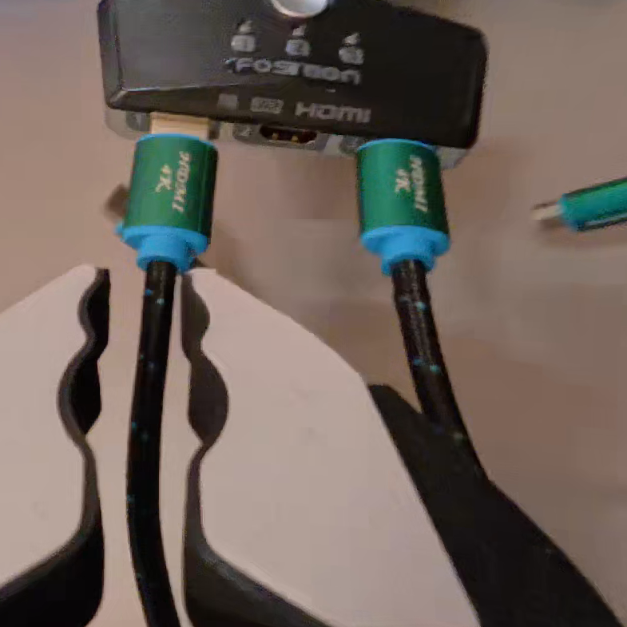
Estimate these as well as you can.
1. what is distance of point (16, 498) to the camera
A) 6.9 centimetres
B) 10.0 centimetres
A) 6.9 centimetres
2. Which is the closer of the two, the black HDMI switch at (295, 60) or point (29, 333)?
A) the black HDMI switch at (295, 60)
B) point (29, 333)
B) point (29, 333)
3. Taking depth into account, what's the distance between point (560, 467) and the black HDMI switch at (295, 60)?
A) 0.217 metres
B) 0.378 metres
A) 0.217 metres
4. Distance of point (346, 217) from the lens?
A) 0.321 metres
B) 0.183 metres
A) 0.321 metres
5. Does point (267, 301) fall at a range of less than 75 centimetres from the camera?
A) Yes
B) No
A) Yes
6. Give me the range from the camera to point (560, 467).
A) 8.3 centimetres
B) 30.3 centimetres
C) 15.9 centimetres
B) 30.3 centimetres
